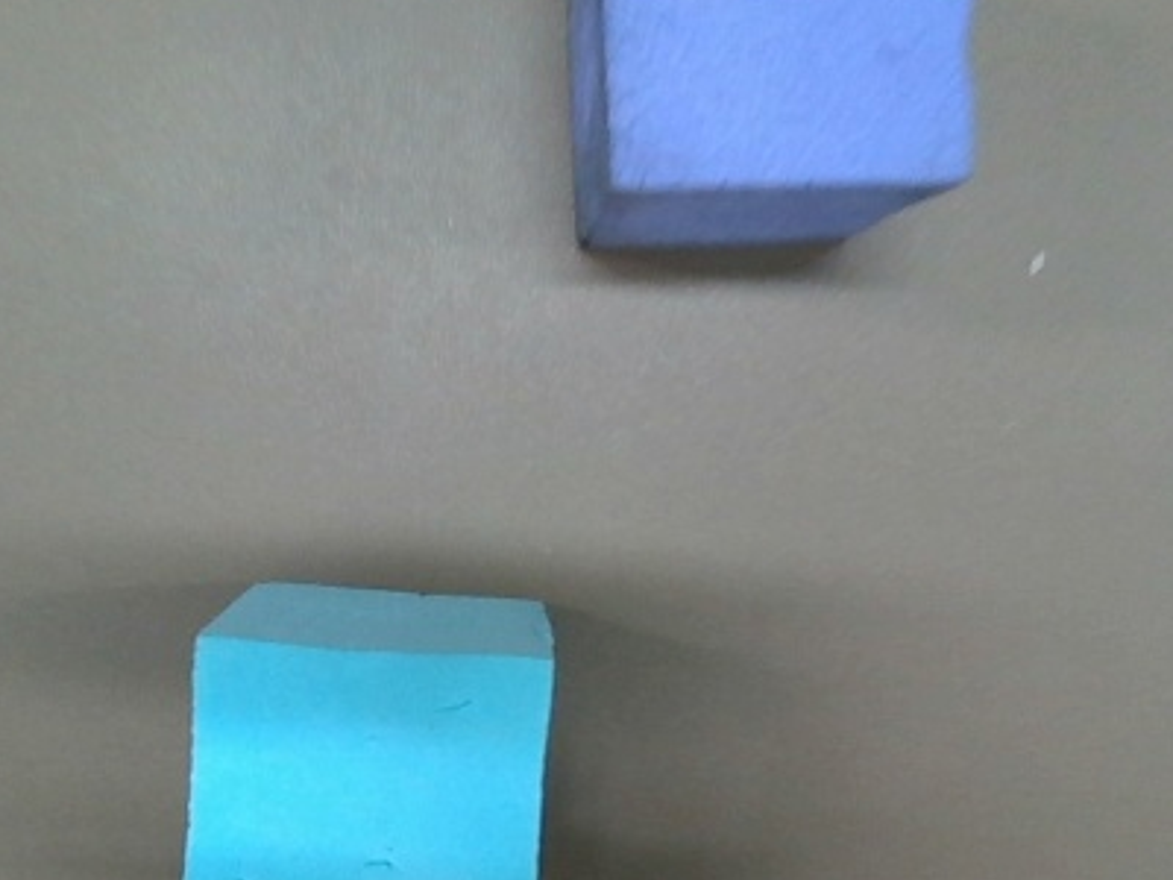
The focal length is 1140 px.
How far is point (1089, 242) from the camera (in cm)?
24.6
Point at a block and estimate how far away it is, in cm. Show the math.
Pixel: (368, 755)
Endpoints: (191, 771), (542, 791)
Apparent size = sqrt((542 - 191)^2 + (791 - 771)^2) = 352 px
Physical size ≈ 5.9 cm
Distance from the camera = focal length * physical size / apparent size = 1140 * 5.9 / 352 = 19.1 cm
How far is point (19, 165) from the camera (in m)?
0.23
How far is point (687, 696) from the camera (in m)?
0.26
